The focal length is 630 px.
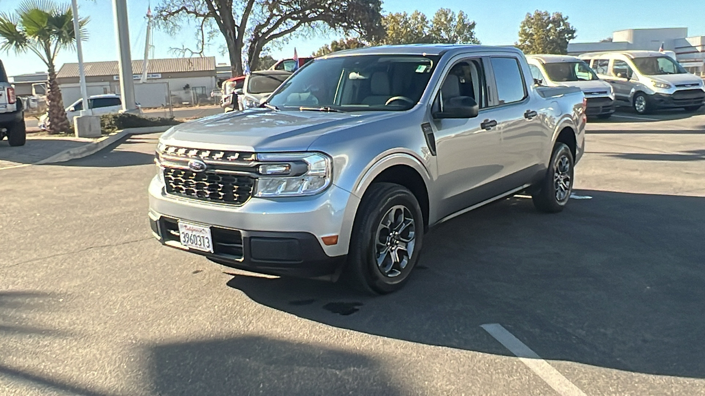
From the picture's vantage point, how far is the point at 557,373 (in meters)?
3.43

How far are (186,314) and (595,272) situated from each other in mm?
3185

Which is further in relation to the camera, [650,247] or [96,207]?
[96,207]

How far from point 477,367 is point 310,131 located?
1848mm

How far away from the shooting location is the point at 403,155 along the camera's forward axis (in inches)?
180

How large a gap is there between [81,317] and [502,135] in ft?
12.6

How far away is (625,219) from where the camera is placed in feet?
22.1

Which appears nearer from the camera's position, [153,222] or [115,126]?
[153,222]

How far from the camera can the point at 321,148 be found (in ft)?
13.2

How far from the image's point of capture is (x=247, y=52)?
35.7 m

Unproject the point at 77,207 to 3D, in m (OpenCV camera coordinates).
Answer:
(-3.34, 0.12, 7.62)

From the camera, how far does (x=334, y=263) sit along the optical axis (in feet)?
13.5

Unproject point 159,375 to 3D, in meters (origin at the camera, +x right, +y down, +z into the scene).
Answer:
(-1.06, 0.97, 3.44)

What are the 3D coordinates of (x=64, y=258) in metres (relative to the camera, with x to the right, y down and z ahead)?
(-2.55, 0.54, 5.56)

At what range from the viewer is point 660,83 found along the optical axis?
19.1 m

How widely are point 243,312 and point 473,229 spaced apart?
296 centimetres

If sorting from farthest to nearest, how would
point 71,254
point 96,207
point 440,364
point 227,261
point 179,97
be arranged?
1. point 179,97
2. point 96,207
3. point 71,254
4. point 227,261
5. point 440,364

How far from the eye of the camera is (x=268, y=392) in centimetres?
325

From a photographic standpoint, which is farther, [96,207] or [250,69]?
[250,69]

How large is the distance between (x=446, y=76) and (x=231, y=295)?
8.21 ft

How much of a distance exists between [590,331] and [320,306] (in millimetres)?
1788

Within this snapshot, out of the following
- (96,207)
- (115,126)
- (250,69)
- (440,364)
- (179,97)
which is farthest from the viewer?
(179,97)

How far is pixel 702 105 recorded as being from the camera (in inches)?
823
